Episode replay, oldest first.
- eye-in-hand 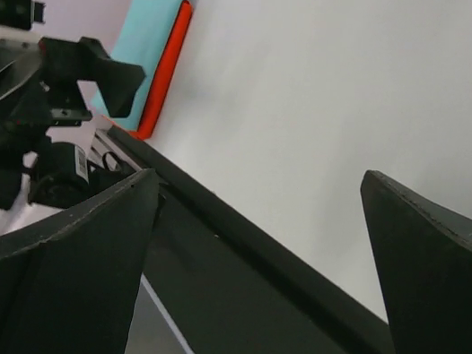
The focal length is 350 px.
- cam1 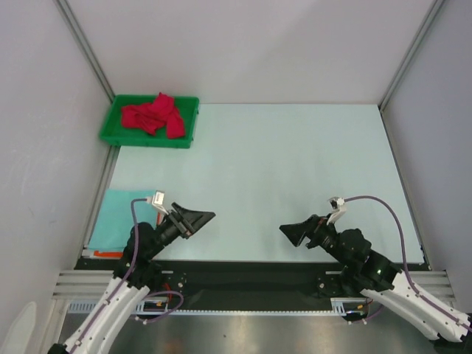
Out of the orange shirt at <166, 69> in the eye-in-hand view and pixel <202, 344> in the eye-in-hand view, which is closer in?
Pixel <202, 344> in the eye-in-hand view
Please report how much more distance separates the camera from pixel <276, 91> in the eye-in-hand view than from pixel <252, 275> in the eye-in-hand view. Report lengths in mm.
65 mm
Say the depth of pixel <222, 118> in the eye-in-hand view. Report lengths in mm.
491 mm
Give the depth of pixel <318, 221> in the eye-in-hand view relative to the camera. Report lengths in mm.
306 mm
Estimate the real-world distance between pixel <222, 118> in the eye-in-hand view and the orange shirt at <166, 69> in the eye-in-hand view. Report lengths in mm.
232 mm
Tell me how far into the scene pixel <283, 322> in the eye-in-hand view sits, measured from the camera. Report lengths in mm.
301 mm
